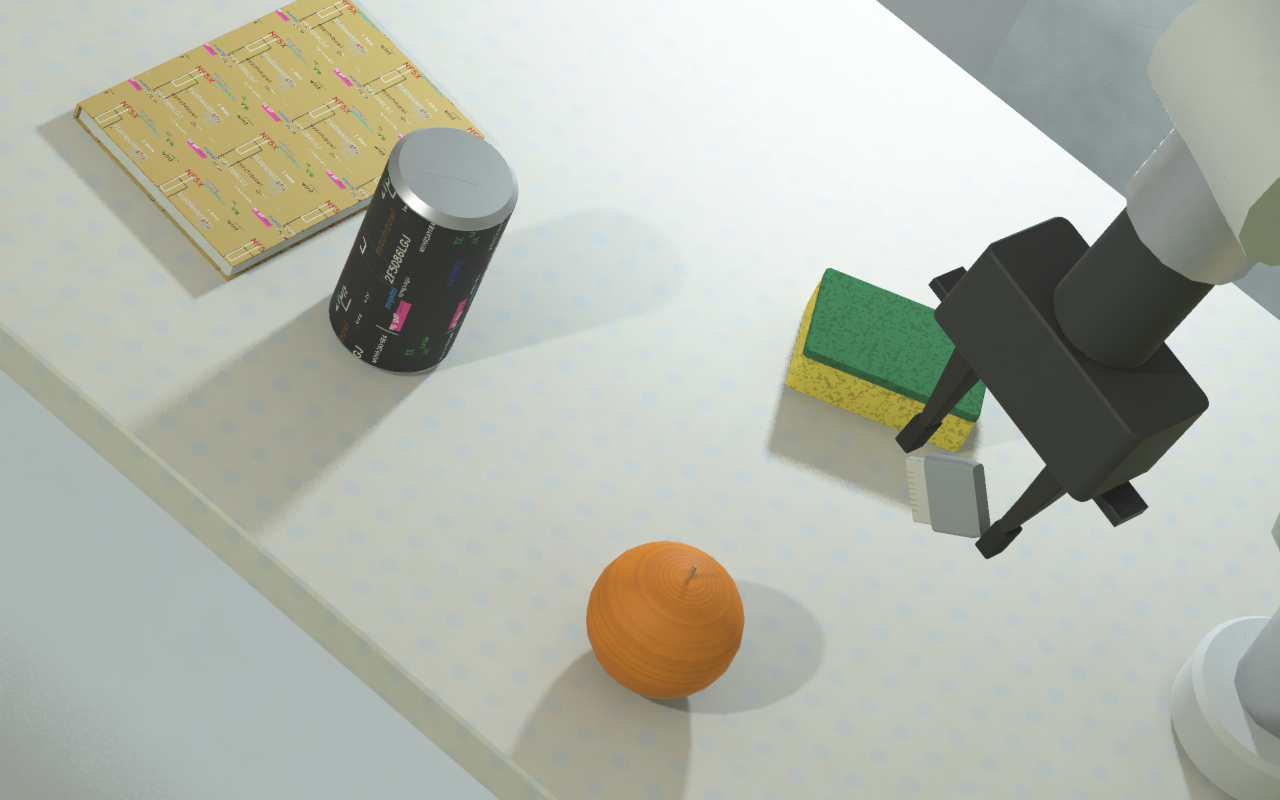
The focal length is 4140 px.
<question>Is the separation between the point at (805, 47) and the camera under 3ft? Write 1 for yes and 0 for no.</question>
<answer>0</answer>
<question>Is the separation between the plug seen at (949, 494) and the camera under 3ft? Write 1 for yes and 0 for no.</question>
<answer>0</answer>
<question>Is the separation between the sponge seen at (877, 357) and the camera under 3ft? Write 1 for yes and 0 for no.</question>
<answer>0</answer>
